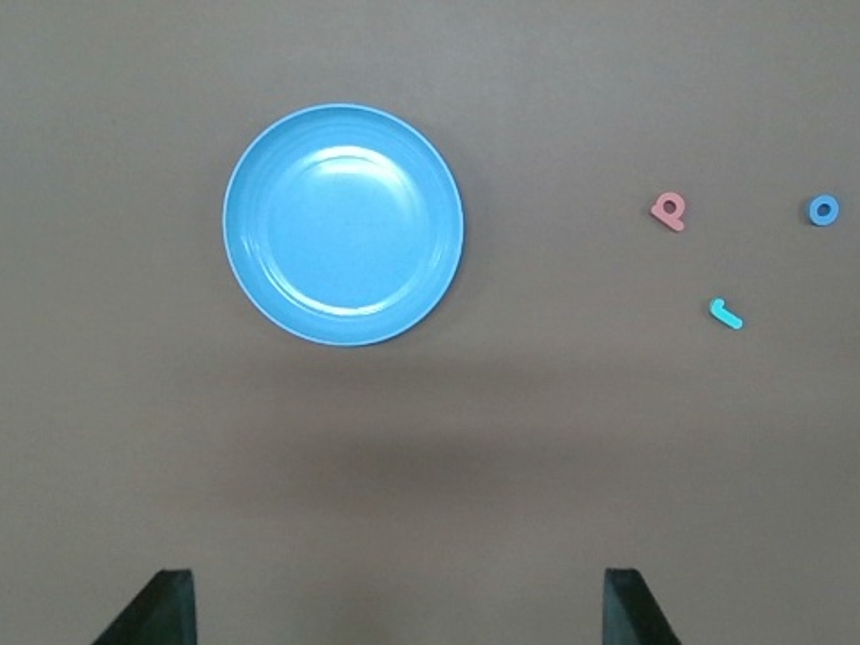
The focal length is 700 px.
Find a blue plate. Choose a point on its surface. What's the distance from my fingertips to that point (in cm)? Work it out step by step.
Where the fingertips would meet: pixel (401, 584), depth ≈ 16.4 cm
Blue plate: pixel (342, 199), depth ≈ 58.4 cm
Ahead = object depth − fingertip depth = 58.4 − 16.4 = 42.0 cm
Right of the fingertips ≈ -7.6 cm
Down from the fingertips ≈ -16.6 cm
Straight-line distance = √(ahead² + right² + down²) = √(42.0² + (-7.6)² + (-16.6)²) = 45.8 cm
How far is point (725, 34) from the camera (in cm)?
56.0
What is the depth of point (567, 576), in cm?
65.2
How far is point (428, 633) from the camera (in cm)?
66.5
